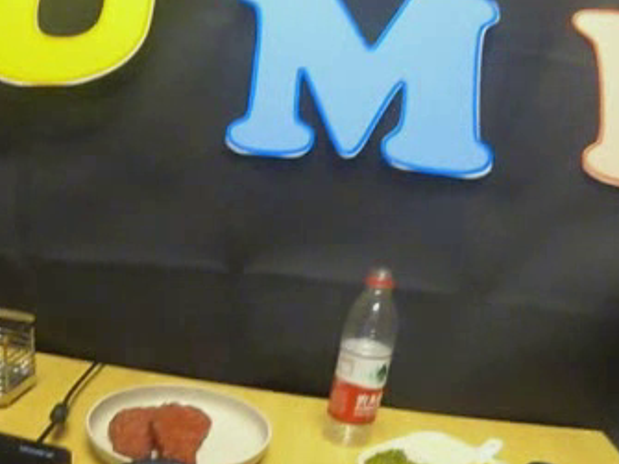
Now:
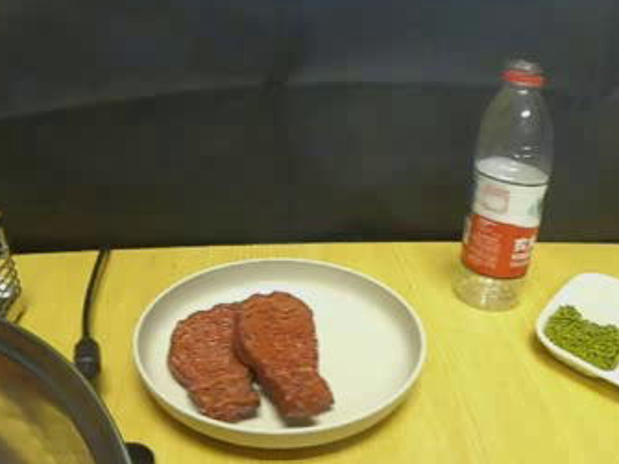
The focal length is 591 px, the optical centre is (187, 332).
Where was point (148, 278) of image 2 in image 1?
[118, 383]
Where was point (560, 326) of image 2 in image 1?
[381, 459]
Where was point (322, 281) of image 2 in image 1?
[222, 405]
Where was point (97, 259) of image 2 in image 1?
[90, 367]
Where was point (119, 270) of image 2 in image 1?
[103, 377]
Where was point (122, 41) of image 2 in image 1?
[142, 222]
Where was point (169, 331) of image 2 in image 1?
[114, 412]
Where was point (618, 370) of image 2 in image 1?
out of view
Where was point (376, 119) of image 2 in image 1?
[298, 301]
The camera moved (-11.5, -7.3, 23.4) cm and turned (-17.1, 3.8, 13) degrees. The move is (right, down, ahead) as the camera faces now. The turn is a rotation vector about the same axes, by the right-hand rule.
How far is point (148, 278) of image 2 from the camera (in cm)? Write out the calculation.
In image 1: (118, 383)
Lens distortion: too large to triangulate
Depth by eye ≈ 53.1 cm
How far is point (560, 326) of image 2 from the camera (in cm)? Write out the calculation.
In image 1: (381, 459)
Lens distortion: too large to triangulate
Depth by eye ≈ 40.8 cm
